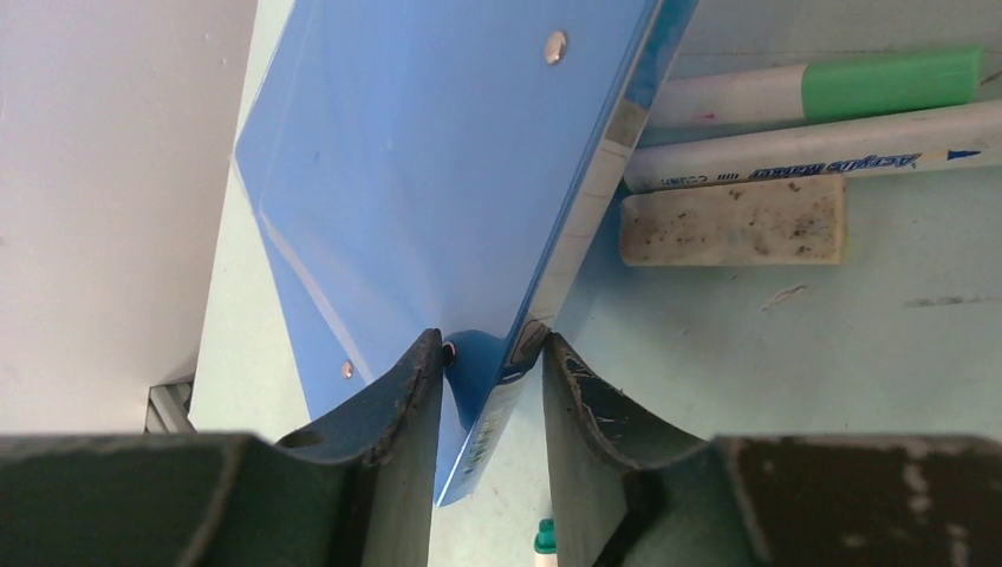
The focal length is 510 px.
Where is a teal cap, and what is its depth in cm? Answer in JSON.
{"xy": [889, 83], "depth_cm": 10.8}
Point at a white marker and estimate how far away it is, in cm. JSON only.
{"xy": [944, 138], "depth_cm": 10.1}
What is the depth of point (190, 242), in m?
0.427
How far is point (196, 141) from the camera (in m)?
0.401
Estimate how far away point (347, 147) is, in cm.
21.9
